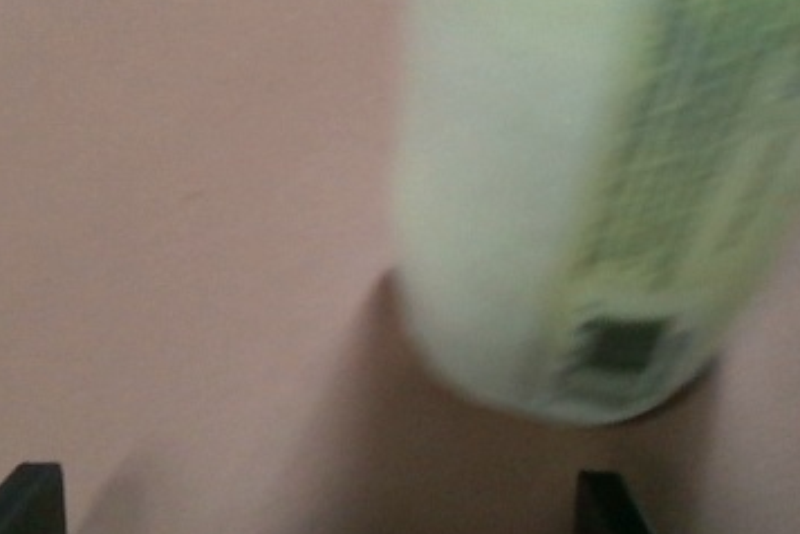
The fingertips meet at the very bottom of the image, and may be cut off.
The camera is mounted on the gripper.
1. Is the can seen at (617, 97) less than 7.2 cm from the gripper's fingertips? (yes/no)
no
